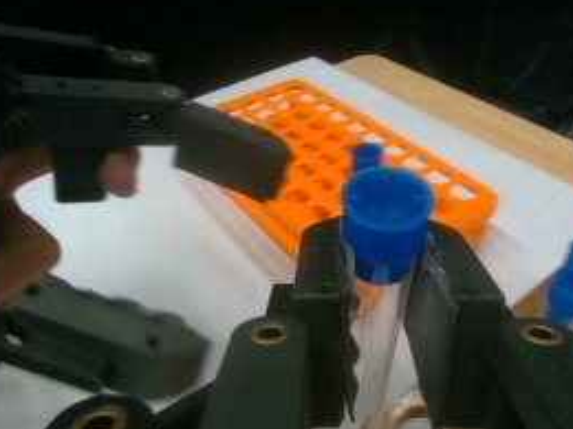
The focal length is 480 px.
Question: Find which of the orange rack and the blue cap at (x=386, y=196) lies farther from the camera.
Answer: the orange rack

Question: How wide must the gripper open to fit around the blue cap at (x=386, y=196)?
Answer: 13 mm

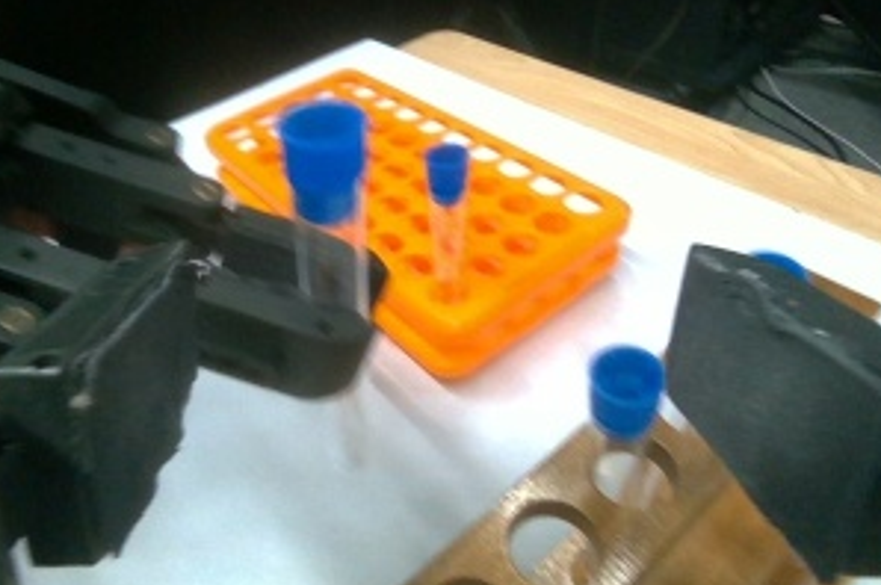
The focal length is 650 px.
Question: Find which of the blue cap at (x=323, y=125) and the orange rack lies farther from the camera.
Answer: the orange rack

